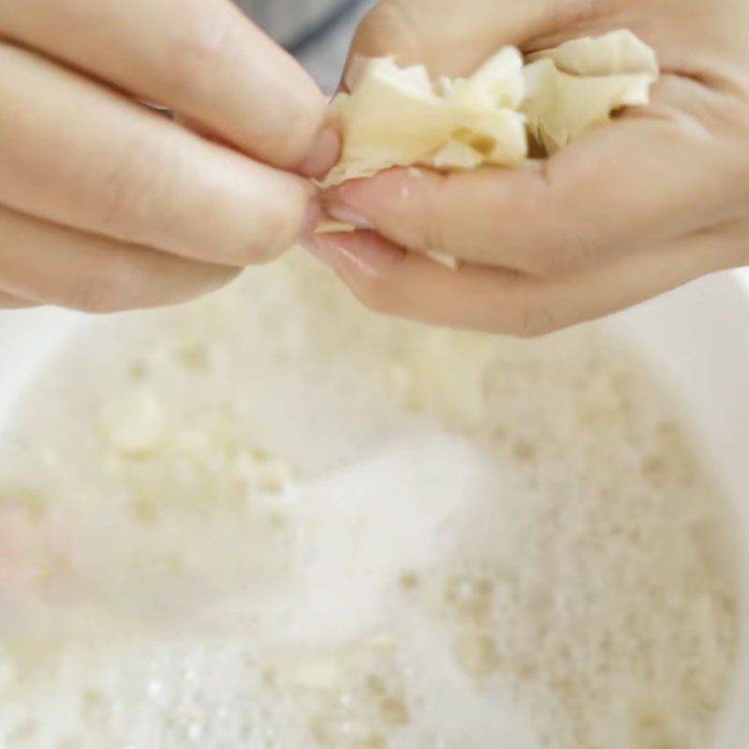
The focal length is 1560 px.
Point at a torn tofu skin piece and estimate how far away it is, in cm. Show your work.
Pixel: (488, 106)
Opposite edges: (345, 137), (656, 72)
Apparent size = sqrt((656 - 345)^2 + (137 - 72)^2) = 318 px
True size ≈ 6.3 cm
Depth = focal length * true size / apparent size = 1560 * 6.3 / 318 = 30.9 cm
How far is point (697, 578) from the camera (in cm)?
42.9
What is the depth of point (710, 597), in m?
0.424
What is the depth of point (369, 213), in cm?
31.6
